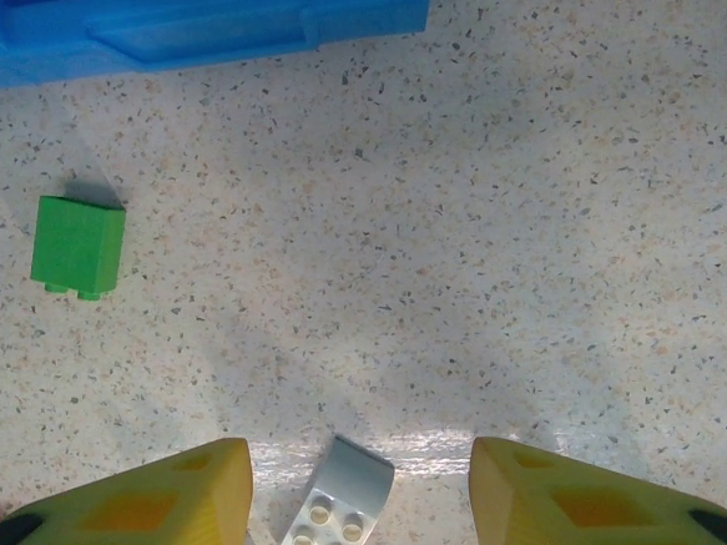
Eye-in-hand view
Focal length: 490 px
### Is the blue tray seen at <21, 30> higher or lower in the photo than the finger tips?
Higher.

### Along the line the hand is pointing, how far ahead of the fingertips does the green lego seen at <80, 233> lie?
5.1 inches.

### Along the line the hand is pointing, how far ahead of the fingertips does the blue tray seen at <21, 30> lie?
4.4 inches.

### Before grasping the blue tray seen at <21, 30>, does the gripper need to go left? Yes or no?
Yes.

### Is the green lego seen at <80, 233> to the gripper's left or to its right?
Left.

